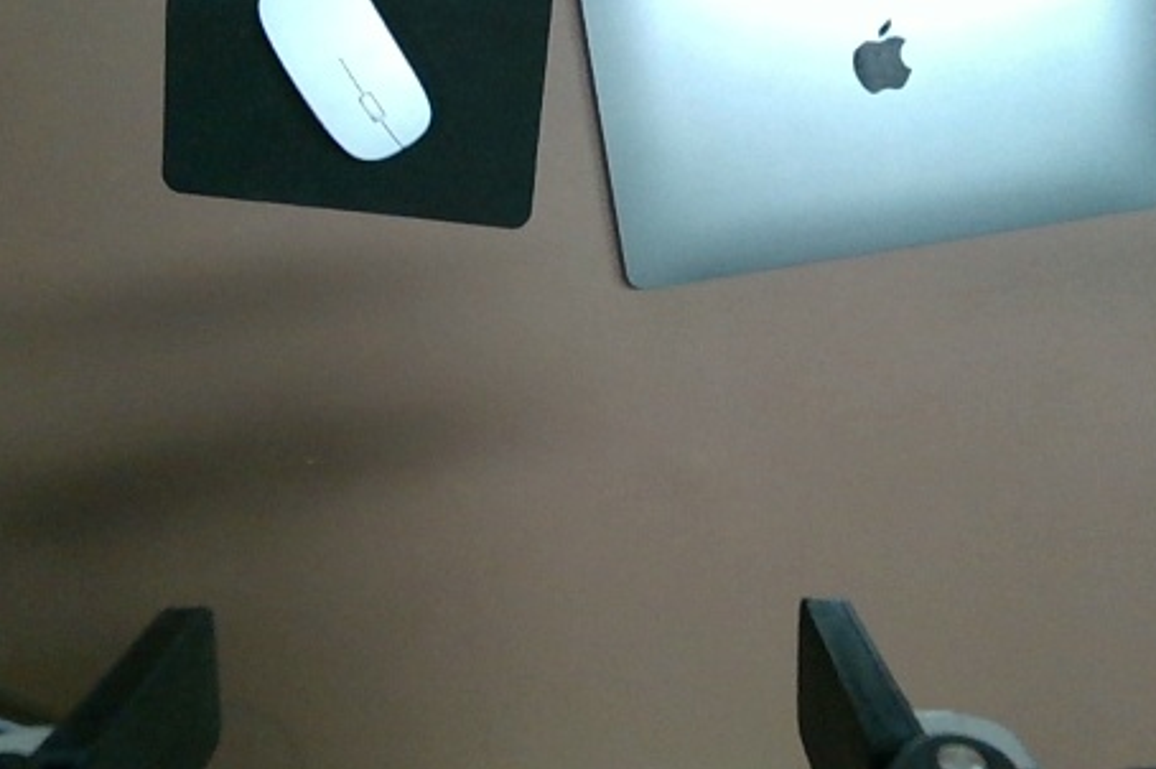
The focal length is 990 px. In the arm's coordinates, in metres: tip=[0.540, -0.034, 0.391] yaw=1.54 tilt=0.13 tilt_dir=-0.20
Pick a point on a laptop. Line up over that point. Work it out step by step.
Laptop: pixel (887, 49)
Going straight down, the gripper lands at: (571, 214)
Offset right in the picture: about 0.171 m
Offset up in the picture: about 0.086 m
Picture right, in the arm's axes = (cos(yaw), sin(yaw)) = (cos(1.54), sin(1.54)) = (0.031, 1.000)
Picture up, in the arm's axes = (-sin(yaw), cos(yaw)) = (-1.000, 0.031)
Move = offset right * picture right + offset up * picture up = 0.171 * (0.031, 1.000) + 0.086 * (-1.000, 0.031) = (-0.081, 0.174) m
Goal = tip + move = (0.540, -0.034) + (-0.081, 0.174) = (0.459, 0.140) m
Distance to move = sqrt((-0.081)^2 + 0.174^2) = 0.192 m
Lined up before moving (within 0.02 m)? 0.192 >= 0.02, so no
